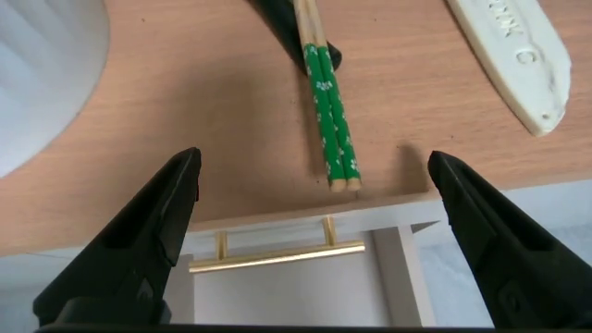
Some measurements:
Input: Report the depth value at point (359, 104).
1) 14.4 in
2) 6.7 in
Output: 2) 6.7 in
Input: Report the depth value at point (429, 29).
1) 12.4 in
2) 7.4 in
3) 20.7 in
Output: 2) 7.4 in
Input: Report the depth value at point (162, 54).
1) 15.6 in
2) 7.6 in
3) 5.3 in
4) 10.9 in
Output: 2) 7.6 in
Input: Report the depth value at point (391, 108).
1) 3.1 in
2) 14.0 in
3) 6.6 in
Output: 3) 6.6 in
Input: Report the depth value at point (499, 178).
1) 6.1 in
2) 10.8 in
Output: 1) 6.1 in
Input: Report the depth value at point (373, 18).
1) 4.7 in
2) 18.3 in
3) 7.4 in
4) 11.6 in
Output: 3) 7.4 in
